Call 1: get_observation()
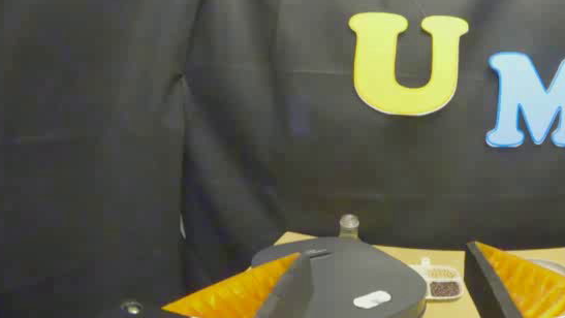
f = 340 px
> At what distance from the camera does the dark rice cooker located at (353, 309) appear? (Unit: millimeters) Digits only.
402
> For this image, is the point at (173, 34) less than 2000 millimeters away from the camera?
yes
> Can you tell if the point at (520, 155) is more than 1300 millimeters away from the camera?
no
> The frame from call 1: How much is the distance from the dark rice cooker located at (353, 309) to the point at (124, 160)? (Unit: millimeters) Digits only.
751
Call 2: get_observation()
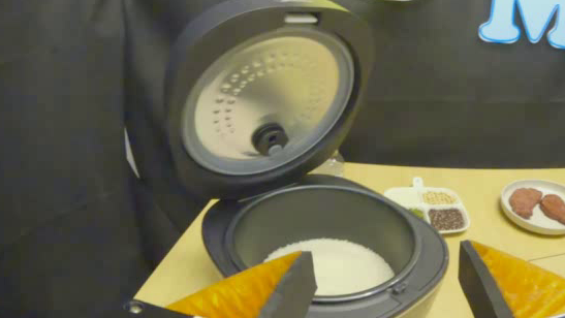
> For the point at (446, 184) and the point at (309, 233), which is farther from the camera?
point at (446, 184)
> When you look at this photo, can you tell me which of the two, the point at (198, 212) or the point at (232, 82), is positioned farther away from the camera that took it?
point at (198, 212)
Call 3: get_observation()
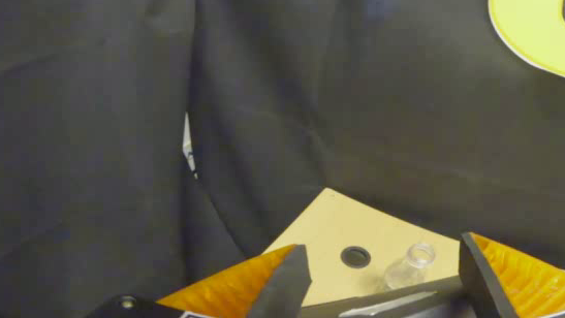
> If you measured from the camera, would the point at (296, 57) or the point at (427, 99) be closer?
point at (427, 99)
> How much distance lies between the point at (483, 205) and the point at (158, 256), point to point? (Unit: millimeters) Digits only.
851
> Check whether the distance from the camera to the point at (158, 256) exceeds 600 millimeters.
yes
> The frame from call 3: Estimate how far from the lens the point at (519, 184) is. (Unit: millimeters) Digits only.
504
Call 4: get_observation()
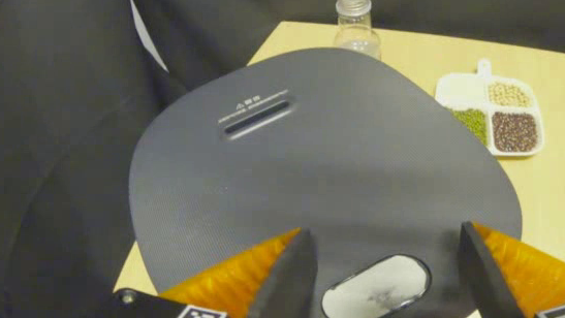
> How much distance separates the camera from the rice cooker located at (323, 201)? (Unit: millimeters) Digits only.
196
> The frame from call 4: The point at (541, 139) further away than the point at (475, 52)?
no
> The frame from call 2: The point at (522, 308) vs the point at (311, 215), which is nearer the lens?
point at (522, 308)
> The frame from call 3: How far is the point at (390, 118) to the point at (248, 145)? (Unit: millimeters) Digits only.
360
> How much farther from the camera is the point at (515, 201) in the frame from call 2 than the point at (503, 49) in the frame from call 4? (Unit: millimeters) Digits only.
78
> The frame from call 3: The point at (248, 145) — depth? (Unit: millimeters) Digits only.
792
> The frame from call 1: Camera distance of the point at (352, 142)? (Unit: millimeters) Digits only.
950
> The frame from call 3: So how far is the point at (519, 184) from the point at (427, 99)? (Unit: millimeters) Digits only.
265
